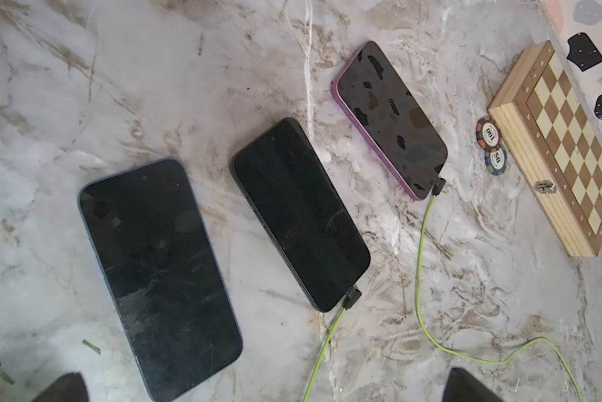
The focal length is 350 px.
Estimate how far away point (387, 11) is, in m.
0.358
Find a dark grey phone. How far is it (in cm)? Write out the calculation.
Pixel: (137, 208)
Endpoints: (126, 171), (201, 382)
Apparent size = sqrt((201 - 126)**2 + (382 - 171)**2) = 224 px
Actual size ~ 14.4 cm
Distance from the camera = focal length * actual size / apparent size = 350 * 14.4 / 224 = 22.5 cm
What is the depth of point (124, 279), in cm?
22.8
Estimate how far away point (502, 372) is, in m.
0.402
